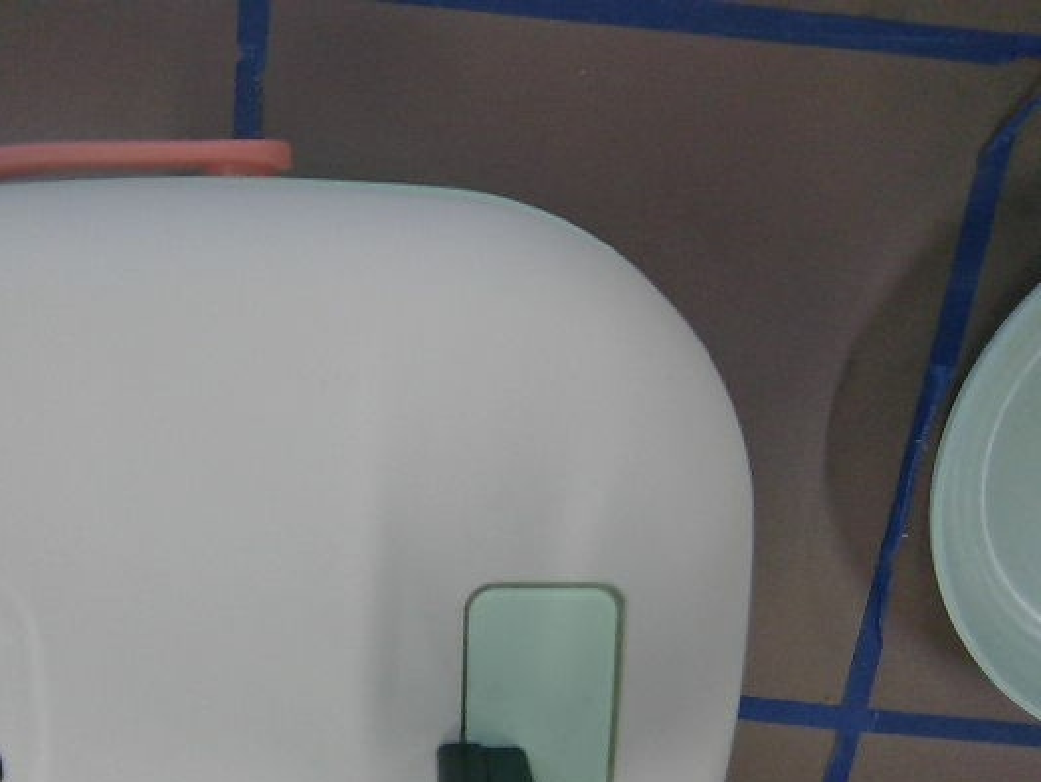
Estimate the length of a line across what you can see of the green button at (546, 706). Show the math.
Real size ≈ 2.5 cm
Opposite edges: (463, 704), (616, 708)
Size in the image = √((616 - 463)² + (708 - 704)²) = 153 px
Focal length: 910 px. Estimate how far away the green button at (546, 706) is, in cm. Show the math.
Distance = focal length × real size / size in the image = 910 × 2.5 / 153 = 14.9 cm
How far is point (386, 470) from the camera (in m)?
0.140
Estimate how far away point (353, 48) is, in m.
0.292
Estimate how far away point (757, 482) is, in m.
0.325
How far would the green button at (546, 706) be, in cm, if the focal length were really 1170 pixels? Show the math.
Distance = focal length × real size / size in the image = 1170 × 2.5 / 153 = 19.1 cm
